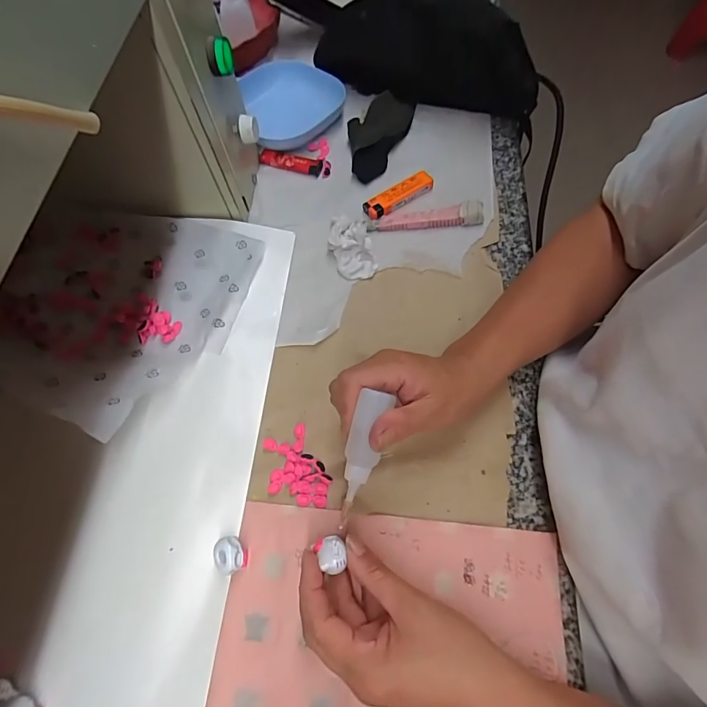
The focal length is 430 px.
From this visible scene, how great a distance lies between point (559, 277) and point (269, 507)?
1.010ft

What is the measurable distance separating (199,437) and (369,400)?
0.531 ft

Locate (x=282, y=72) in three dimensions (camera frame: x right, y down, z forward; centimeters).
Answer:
(-8.9, -35.5, 54.1)

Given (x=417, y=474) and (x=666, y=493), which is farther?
(x=417, y=474)

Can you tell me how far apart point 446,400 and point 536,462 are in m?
0.110

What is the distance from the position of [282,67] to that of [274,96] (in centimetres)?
3.3

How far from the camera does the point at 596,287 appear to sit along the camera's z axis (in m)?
0.358

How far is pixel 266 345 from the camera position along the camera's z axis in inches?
15.97

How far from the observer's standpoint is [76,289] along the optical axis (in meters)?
0.426

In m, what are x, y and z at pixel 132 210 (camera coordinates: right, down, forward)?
(-0.238, -0.154, 0.462)

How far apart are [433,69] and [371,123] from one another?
84mm

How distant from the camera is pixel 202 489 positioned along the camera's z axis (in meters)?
0.345

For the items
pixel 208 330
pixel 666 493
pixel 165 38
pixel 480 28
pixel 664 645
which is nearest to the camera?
pixel 664 645

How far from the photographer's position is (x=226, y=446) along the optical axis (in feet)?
1.179

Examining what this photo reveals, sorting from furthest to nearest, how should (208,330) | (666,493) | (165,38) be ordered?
(208,330)
(165,38)
(666,493)

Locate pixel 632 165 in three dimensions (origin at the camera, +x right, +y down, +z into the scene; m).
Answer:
(0.213, -0.143, 0.327)

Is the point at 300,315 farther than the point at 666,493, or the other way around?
the point at 300,315

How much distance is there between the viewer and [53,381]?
368 millimetres

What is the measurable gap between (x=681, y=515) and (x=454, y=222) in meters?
0.321

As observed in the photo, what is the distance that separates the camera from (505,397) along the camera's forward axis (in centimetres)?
37.3

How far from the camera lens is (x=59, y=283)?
0.429m

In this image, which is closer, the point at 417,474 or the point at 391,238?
the point at 417,474

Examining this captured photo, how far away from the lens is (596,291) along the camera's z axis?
358 mm
